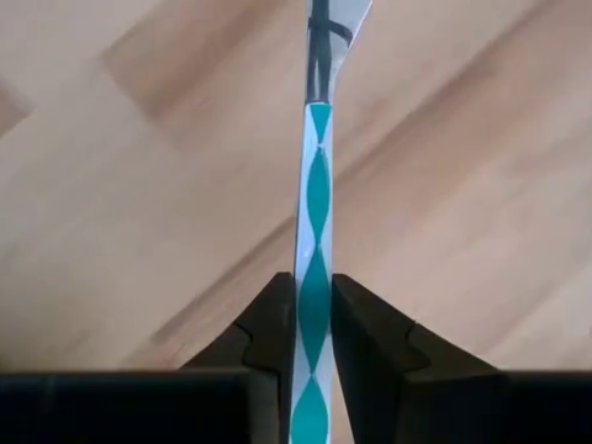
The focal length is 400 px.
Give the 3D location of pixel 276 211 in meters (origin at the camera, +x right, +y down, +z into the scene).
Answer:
(-0.008, -0.004, 0.165)

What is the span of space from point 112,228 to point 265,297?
88 mm

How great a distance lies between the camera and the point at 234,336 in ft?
0.230

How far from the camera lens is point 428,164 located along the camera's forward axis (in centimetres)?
17.9

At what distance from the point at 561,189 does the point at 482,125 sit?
61mm

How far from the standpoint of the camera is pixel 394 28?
15.8 centimetres

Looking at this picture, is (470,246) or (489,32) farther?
(470,246)

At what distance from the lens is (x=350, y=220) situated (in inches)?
6.93

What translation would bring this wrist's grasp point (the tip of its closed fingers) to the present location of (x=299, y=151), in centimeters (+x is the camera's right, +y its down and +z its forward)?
(-0.4, -4.8, 5.1)

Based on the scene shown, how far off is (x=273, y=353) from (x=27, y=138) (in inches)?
4.79

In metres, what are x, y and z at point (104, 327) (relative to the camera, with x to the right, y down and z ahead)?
(-0.078, 0.043, 0.158)

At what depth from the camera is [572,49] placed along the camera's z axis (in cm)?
18.4

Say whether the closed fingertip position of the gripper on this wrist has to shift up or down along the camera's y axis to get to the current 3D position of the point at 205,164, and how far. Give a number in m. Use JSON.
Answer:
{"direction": "up", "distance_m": 0.042}

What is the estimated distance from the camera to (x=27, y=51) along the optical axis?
0.410 feet

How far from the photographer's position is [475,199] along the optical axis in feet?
0.629

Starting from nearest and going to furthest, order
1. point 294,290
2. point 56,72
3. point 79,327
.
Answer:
point 294,290
point 56,72
point 79,327

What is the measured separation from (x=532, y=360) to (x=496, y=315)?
0.154ft

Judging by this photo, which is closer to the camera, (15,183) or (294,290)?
(294,290)

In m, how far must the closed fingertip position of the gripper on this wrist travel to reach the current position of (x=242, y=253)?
0.063

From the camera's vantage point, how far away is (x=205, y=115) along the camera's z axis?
0.481 feet

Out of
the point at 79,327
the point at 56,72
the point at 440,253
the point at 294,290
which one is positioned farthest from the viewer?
the point at 440,253

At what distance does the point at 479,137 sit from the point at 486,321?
0.099m

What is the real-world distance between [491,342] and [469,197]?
87 mm

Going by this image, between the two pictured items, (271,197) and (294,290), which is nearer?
(294,290)

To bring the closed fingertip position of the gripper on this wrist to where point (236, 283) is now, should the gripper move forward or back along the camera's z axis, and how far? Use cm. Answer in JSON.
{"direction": "forward", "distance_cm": 5.9}

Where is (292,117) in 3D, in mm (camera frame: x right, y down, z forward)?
(-1, -41, 156)

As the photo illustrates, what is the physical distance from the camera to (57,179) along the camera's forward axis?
0.452ft
